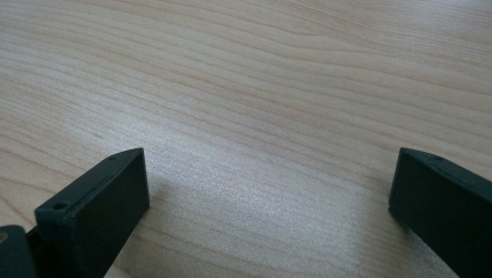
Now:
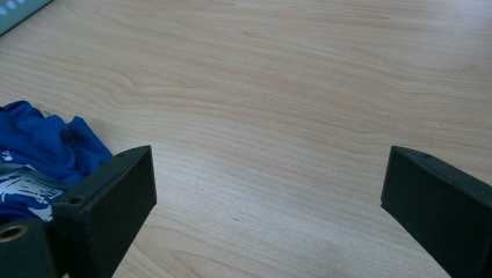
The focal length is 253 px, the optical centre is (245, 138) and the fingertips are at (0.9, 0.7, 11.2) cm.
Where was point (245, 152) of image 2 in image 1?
[133, 51]
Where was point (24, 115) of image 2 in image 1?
out of view
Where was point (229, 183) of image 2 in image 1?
[99, 88]
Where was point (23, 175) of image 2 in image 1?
out of view
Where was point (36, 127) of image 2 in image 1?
out of view
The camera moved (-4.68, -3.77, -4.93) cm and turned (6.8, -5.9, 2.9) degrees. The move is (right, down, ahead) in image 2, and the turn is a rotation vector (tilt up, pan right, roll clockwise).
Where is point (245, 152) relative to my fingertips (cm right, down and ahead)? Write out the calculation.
In image 1: (133, 51)
Lens distortion: small
With the camera's turn undone = (133, 51) rotated by (-6.8, 5.9, -2.9) degrees = (163, 91)
Disparity in x = 163 - 245 = -82 px
Pixels from centre = 163 - 245 = -82 px
Depth = (focal length * move right - pixels from centre * move ahead) / disparity = (253 * (-4.68) - (-82) * (-4.93)) / (-82) = (-1184.04 - 404.26) / (-82) = -1588.3 / (-82) = 19.4 cm
Right of the camera = (x - centre x) * depth / focal length = (245 - 245) * 19.4 / 253 = 0.0 cm
Down from the camera = (y - centre y) * depth / focal length = (152 - 138) * 19.4 / 253 = 1.1 cm
Offset = (right, down, depth) - fingertips = (0.0, 1.1, 19.4) - (0.9, 0.7, 11.2) = (-0.9, 0.4, 8.2) cm
Is that point where the fingertips would close? no
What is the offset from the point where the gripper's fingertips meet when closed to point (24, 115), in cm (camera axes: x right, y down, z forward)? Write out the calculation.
In image 1: out of view, so can't triangulate
Depth by eye: about 22.1 cm
Right of the camera: about -19.5 cm
Down from the camera: about -2.1 cm
Offset = (right, down, depth) - fingertips = (-19.5, -2.1, 22.1) - (0.9, 0.7, 11.2) = (-20.4, -2.8, 10.9) cm
Is that point where the fingertips would close? no
